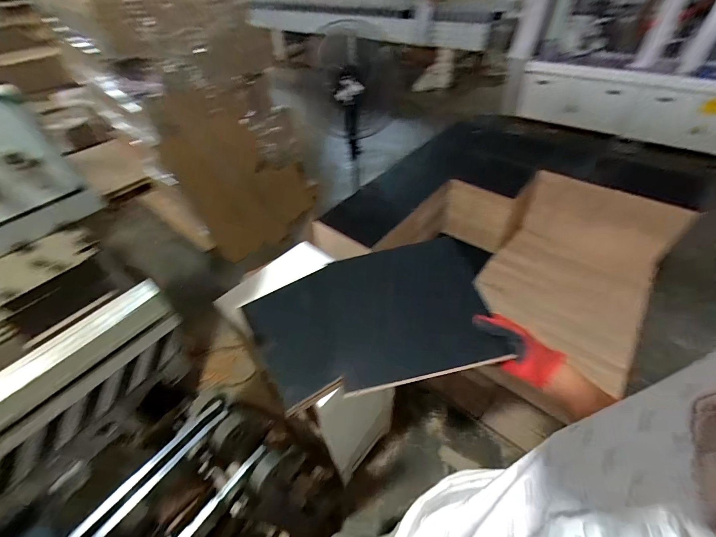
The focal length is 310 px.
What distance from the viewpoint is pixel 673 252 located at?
4.291 feet

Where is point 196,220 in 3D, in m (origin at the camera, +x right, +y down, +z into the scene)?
(-1.090, -0.328, 2.126)

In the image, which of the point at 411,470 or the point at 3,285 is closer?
the point at 3,285

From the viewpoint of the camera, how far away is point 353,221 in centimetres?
150.8

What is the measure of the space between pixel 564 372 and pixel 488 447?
102.4 centimetres

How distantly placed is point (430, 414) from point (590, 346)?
713 mm

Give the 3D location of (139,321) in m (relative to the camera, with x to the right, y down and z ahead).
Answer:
(-0.312, 0.076, 0.451)

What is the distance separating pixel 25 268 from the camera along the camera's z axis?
372 millimetres

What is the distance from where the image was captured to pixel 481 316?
495 mm

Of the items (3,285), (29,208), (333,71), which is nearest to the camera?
(3,285)

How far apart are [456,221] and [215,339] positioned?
1.32 m

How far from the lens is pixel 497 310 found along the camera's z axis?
1.35 metres

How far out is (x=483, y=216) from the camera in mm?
1378

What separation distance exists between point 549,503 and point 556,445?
1.83 inches

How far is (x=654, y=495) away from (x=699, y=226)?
5.306 ft

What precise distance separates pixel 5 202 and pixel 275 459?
49.0 centimetres

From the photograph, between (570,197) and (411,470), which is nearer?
(411,470)

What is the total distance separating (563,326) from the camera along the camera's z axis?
4.376 feet

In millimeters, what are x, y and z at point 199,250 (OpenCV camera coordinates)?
(-1189, -136, 2362)

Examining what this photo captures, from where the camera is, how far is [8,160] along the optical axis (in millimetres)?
371

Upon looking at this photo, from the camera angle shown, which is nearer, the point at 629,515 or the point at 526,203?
the point at 629,515

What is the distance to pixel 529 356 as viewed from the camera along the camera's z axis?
0.49 m

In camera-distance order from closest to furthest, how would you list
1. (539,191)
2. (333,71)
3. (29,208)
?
(29,208) < (333,71) < (539,191)
